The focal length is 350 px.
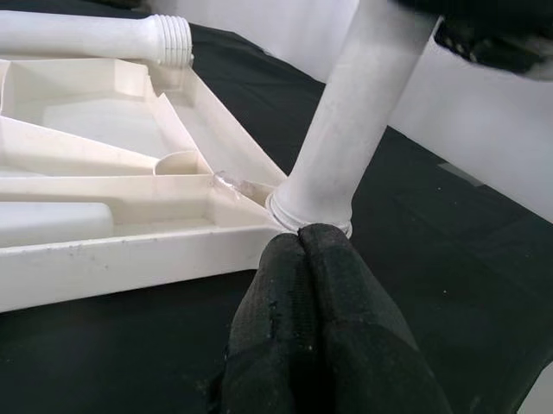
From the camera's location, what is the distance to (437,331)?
0.223 metres

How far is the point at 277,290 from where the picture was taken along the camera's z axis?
0.068 metres

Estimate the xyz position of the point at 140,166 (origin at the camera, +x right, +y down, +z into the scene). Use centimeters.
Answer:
(-8.9, -2.7, 22.6)

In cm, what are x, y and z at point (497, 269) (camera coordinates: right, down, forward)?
(18.9, 5.2, 30.4)

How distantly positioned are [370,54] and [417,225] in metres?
0.203

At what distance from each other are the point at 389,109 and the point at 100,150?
17.5 centimetres

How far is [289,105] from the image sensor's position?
19.57 inches

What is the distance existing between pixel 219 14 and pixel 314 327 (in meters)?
0.937

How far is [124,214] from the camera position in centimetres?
21.2

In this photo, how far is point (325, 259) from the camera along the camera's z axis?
7.5 cm

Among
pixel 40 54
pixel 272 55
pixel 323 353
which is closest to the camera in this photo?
pixel 323 353

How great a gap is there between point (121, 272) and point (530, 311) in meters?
0.291

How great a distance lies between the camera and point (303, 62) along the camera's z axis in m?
0.687

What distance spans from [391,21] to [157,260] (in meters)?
0.157

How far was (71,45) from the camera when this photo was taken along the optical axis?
0.346m

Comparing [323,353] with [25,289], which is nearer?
[323,353]

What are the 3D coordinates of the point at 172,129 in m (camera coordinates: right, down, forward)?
(-0.092, -0.068, 0.301)

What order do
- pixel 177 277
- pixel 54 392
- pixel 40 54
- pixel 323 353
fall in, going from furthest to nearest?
pixel 40 54 → pixel 177 277 → pixel 54 392 → pixel 323 353

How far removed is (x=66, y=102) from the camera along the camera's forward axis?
319mm

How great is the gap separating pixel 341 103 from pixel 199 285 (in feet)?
0.411

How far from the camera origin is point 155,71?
38.9 centimetres

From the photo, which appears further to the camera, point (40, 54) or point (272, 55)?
point (272, 55)

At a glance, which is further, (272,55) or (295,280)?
(272,55)
